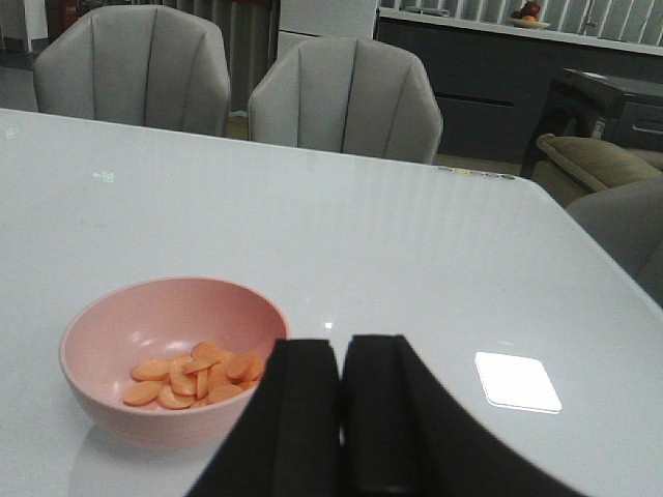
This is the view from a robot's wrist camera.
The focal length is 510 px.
Would you say pixel (344, 45) lies more than 70 centimetres from where the camera is? Answer in JSON.
Answer:
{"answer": true}
does pixel (588, 465) sit closer to the lens than pixel (157, 274) does
Answer in JSON.
Answer:
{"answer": true}
Distance of pixel (173, 274) relative to pixel (524, 213) in cm? Roughly is fine. Answer in JSON.
Answer:
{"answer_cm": 52}
Say the depth of pixel (173, 274). [cm] Roughly is fine. Answer in JSON.
Answer:
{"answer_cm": 49}
What's the length of the vector from pixel (588, 465) to pixel (157, 274) in cm? Roughly is fine. Answer in JSON.
Answer:
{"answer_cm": 38}
From this vantage point, how far off is pixel (661, 230) in cm? Roughly is fine. Answer in JSON.
Answer:
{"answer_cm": 69}
